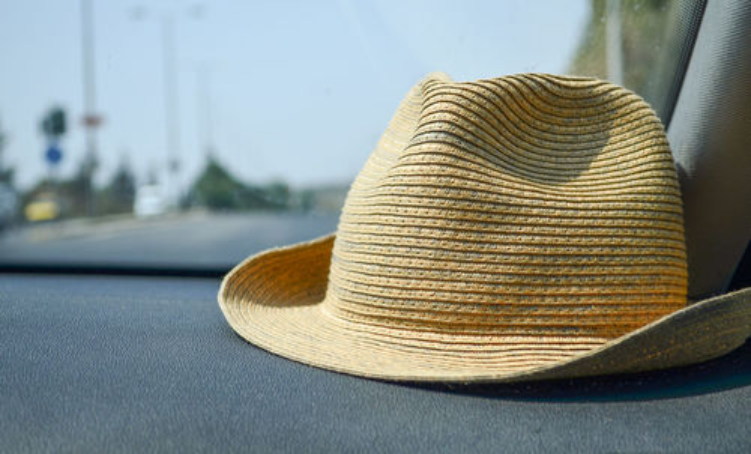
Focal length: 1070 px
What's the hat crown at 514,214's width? around 7.1in
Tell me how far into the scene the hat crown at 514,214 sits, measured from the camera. around 21.8in
